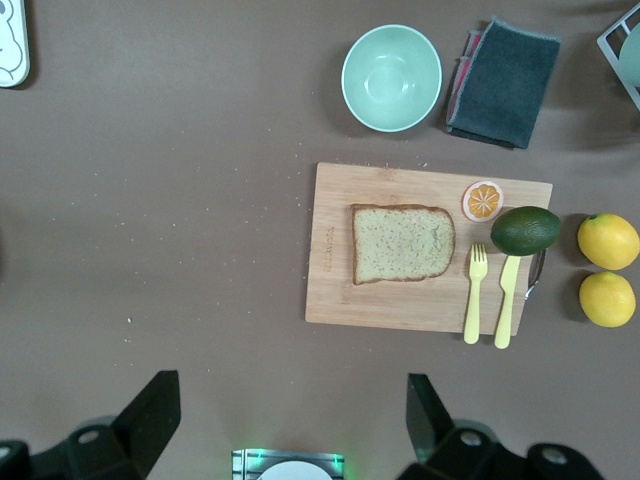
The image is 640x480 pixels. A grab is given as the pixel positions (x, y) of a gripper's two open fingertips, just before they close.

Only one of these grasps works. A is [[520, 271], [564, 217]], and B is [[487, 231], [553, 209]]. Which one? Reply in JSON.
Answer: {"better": "B", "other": "slips"}

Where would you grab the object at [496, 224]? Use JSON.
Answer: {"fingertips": [[502, 258], [539, 200]]}

